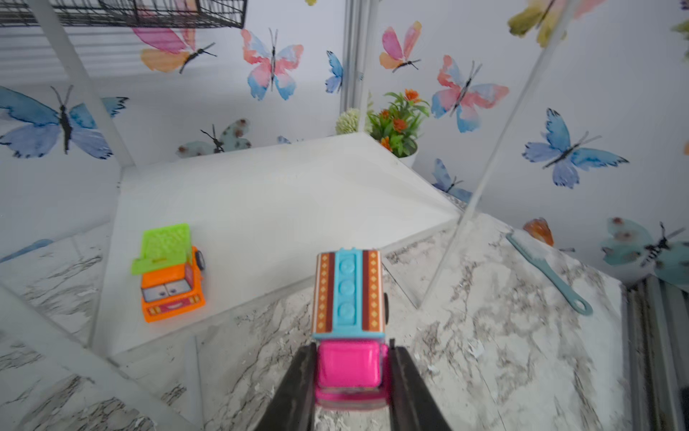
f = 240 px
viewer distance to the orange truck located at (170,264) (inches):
5.3
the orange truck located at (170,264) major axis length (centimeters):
5.2
